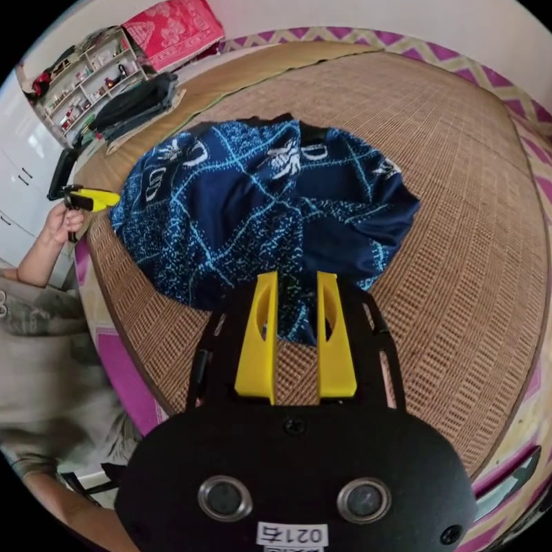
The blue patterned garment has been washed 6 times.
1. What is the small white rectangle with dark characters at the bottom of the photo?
It is a label stuck on the black gripper.
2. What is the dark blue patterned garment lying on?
A brown woven mat
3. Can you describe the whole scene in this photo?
A black gripper with yellow fingers points at a dark blue patterned garment spread on a brown woven mat. On the left, a person holds another device with a yellow tip, and behind them are shelves of small items and a pile of dark clothes. A bright pinkish-red cloth is visible near the top.
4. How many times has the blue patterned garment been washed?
6 times
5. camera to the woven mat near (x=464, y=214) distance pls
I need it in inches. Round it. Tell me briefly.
The woven mat near (x=464, y=214) sits about 7 inches away.
